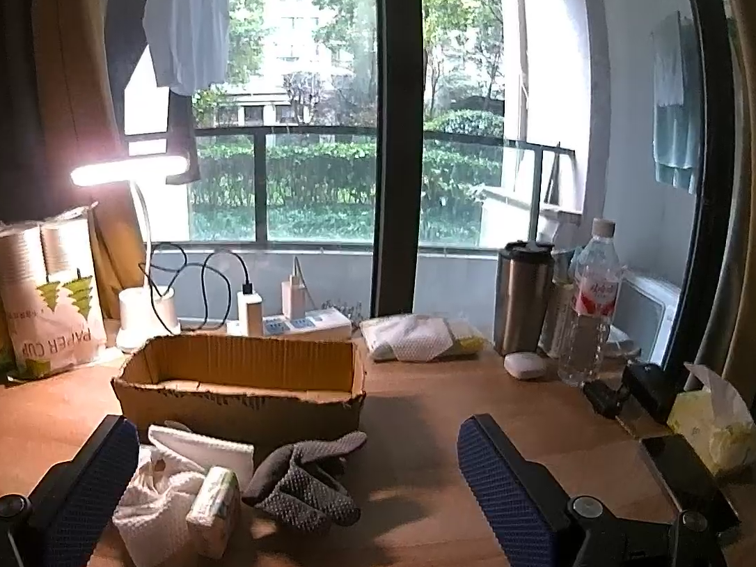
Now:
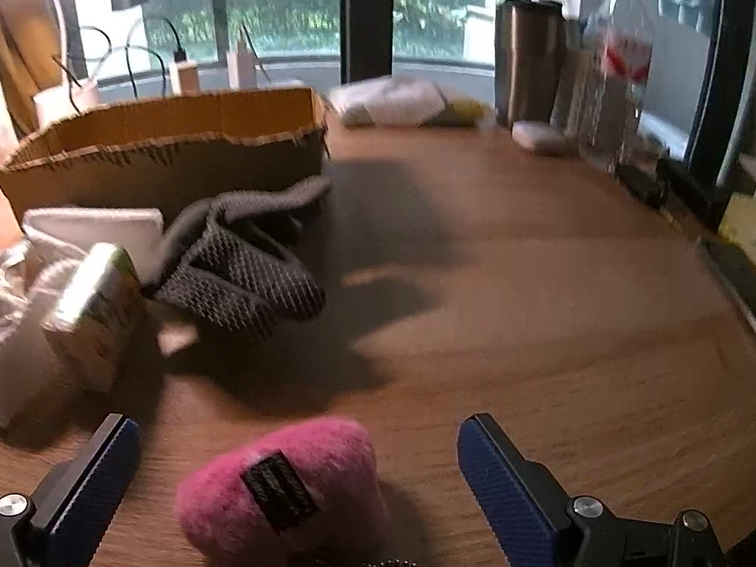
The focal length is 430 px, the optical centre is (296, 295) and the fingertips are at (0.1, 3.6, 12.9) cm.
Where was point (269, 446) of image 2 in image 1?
out of view
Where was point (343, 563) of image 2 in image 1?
out of view
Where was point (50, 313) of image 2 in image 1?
[191, 512]
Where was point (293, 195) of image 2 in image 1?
[342, 445]
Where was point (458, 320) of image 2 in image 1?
[442, 523]
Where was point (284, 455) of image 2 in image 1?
out of view
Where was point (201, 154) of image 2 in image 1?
[280, 406]
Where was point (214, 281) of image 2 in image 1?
[295, 501]
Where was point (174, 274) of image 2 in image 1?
[270, 494]
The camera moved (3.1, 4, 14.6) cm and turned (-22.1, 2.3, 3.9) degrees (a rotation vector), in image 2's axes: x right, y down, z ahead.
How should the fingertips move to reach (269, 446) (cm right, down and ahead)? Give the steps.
Match in image 1: out of view, so can't triangulate
Depth ≈ 13.9 cm
Right of the camera ≈ -0.9 cm
Down from the camera ≈ 5.1 cm
Offset = (right, down, depth) − fingertips = (-0.9, 5.1, 13.9) − (0.1, 3.6, 12.9) = (-1.0, 1.5, 1.0) cm
Would closing now pinch that exact spot? maybe
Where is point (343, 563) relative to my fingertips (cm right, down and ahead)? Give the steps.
Match in image 1: out of view, so can't triangulate
Depth ≈ 13.4 cm
Right of the camera ≈ 1.7 cm
Down from the camera ≈ 9.7 cm
Offset = (right, down, depth) − fingertips = (1.7, 9.7, 13.4) − (0.1, 3.6, 12.9) = (1.6, 6.1, 0.5) cm
Would closing now pinch that exact spot? no
